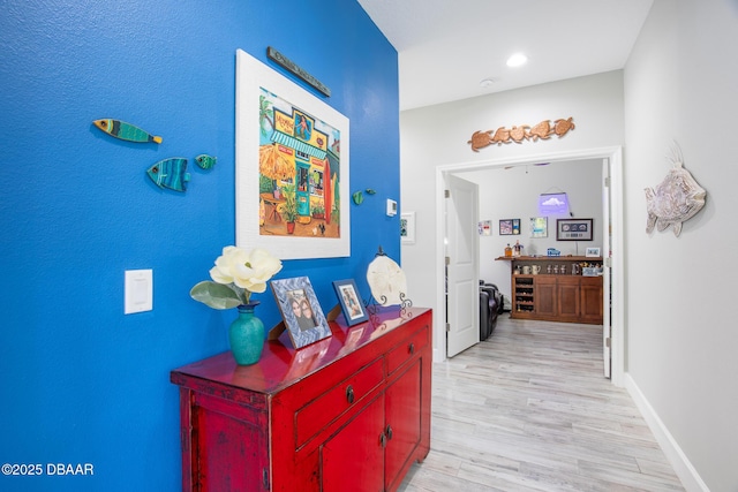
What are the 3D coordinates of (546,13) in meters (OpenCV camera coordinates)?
(1.22, -1.60, 2.45)

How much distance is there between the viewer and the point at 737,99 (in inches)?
54.6

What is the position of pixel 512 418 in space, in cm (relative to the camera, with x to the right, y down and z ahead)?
(105, 127, 261)

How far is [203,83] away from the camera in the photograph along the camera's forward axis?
49.2 inches

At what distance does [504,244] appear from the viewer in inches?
275

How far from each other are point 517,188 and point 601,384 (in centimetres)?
441

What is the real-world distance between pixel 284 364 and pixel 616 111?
3674 mm

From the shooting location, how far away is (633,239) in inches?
117

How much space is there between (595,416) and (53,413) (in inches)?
124

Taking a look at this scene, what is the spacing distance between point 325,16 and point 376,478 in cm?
229

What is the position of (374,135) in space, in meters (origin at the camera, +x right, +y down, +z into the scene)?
(0.03, -0.74, 2.37)

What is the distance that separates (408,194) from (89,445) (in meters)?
3.61

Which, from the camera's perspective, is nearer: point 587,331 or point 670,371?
point 670,371

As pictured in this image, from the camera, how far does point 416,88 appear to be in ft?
11.8

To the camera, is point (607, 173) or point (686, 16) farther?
point (607, 173)

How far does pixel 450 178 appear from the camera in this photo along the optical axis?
4059mm

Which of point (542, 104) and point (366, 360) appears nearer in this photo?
point (366, 360)

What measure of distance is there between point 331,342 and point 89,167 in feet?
3.10

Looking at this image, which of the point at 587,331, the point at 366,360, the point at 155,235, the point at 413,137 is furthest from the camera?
the point at 587,331

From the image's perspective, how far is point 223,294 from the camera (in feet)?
3.75

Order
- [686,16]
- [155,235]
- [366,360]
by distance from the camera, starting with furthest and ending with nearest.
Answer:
[686,16] → [366,360] → [155,235]

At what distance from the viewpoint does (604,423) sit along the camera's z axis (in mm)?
2533

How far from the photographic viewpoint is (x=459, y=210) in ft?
14.0
